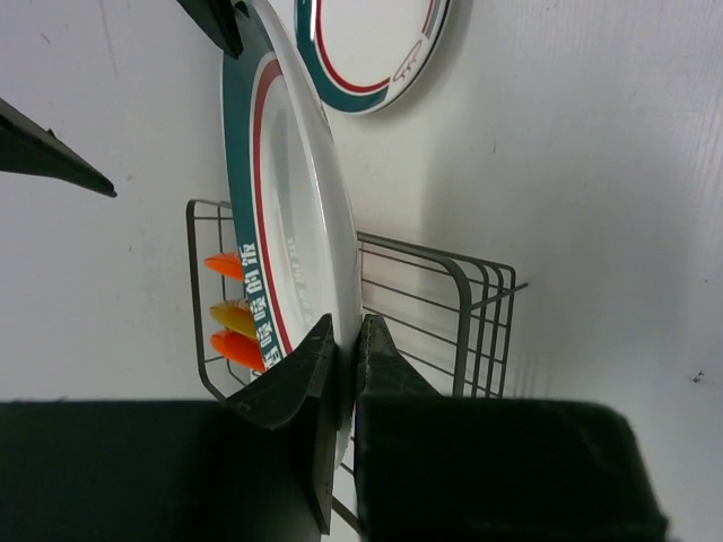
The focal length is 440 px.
Between the spot at pixel [12, 372] and the spot at pixel [524, 299], which is at greater depth?
the spot at pixel [12, 372]

Give me the range from the camera to the spot at pixel [103, 350].
about 0.613 m

Distance between the spot at pixel [524, 299] and the spot at pixel [25, 385] please
about 0.614 m

Measure the straight-line distance from the spot at pixel [528, 278] to the spot at pixel [103, 350].
about 0.573 m

which one is more distant the spot at pixel [676, 149] or the spot at pixel [528, 278]
the spot at pixel [528, 278]

